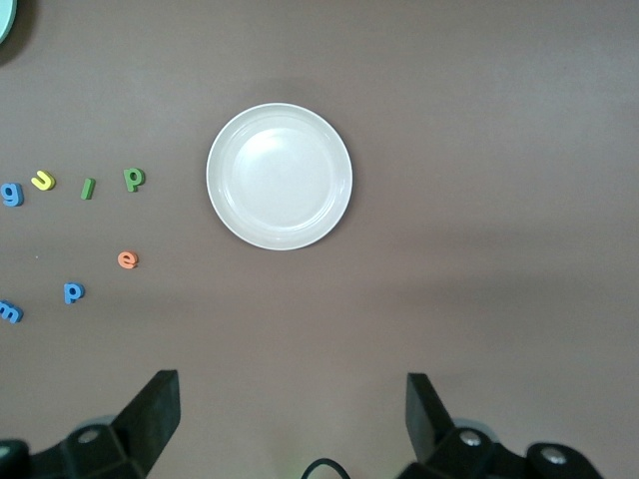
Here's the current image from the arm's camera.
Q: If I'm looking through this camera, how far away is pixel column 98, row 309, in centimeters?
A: around 60.2 cm
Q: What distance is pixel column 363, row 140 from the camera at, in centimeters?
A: around 53.6 cm
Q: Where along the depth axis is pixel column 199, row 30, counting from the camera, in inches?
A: around 20.0 in
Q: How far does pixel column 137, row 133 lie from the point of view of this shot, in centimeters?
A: around 53.9 cm
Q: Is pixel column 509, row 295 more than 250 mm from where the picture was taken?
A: yes
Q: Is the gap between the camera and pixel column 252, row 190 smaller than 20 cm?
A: no
